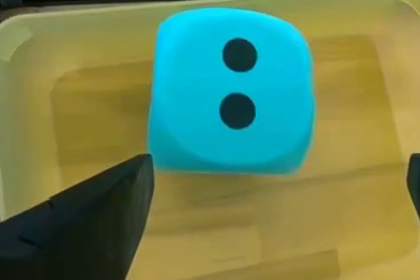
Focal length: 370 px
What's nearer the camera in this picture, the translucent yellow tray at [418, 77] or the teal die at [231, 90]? The teal die.
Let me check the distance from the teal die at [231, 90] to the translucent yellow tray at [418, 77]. 16.1 cm.
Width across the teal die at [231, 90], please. 7.5 cm.
